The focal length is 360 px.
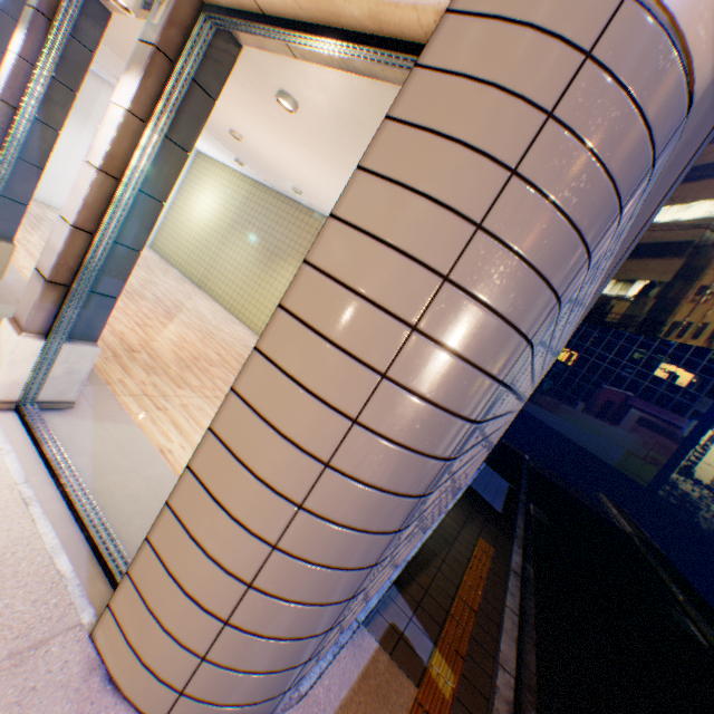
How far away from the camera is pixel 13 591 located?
2.33 metres

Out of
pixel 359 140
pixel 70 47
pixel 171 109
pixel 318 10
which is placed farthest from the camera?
pixel 70 47

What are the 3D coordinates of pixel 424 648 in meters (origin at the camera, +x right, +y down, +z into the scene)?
(0.72, 3.12, 3.82)

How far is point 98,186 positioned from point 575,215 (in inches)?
150

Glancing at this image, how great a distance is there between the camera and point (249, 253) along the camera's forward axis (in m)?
12.5

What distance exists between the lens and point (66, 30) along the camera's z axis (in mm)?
4457

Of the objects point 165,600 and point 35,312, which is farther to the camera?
point 35,312

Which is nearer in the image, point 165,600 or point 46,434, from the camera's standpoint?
point 165,600

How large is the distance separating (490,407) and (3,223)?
681 centimetres

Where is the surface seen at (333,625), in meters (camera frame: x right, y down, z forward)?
(-0.16, 1.76, 2.35)

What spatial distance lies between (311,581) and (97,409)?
3758 millimetres

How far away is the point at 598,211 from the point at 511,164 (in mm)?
559

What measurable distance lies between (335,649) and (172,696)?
1.58m

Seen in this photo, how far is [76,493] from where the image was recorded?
310 cm

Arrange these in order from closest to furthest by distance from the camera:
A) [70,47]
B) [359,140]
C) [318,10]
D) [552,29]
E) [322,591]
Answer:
1. [552,29]
2. [322,591]
3. [318,10]
4. [359,140]
5. [70,47]

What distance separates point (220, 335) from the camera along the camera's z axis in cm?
972

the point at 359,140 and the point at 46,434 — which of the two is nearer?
the point at 46,434

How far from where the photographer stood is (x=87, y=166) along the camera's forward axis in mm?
3256

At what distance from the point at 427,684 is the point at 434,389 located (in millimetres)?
3408

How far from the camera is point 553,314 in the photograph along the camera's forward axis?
2.10m

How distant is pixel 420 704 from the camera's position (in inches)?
126

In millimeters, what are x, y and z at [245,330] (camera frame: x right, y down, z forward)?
(-3627, -857, 11664)

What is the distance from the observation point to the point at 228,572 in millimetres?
1975
